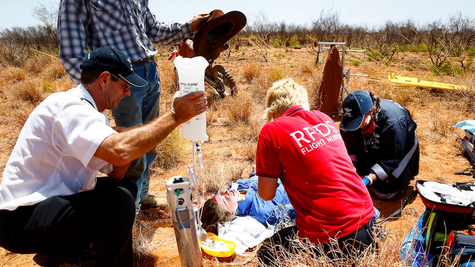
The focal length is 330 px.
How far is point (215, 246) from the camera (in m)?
2.42
